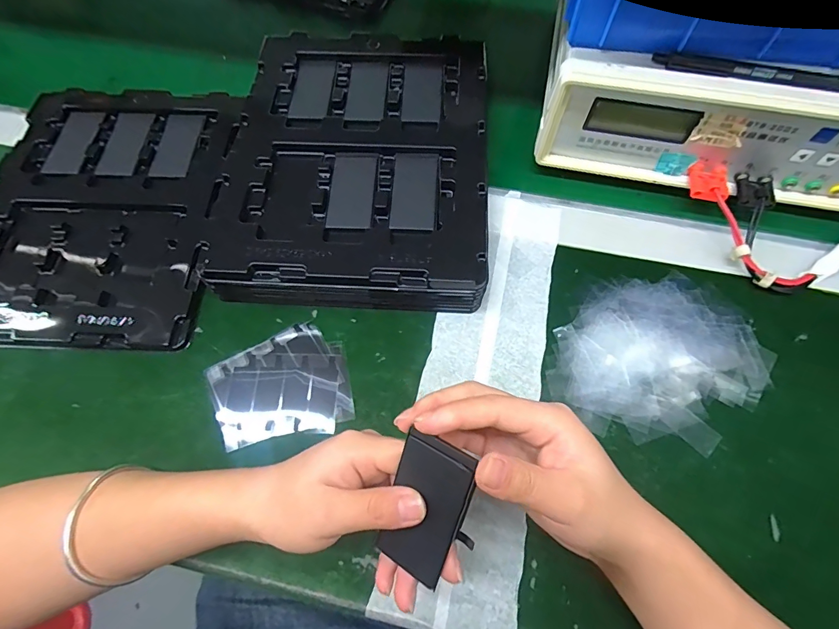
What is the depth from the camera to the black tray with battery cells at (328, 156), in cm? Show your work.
Edges: (212, 188), (487, 186)
Actual size across the view ≈ 24.8 cm
Apparent size = sqrt((487 - 212)^2 + (188 - 186)^2) = 275 px
Focal length ≈ 410 px
Distance from the camera = focal length * actual size / apparent size = 410 * 24.8 / 275 = 37.0 cm
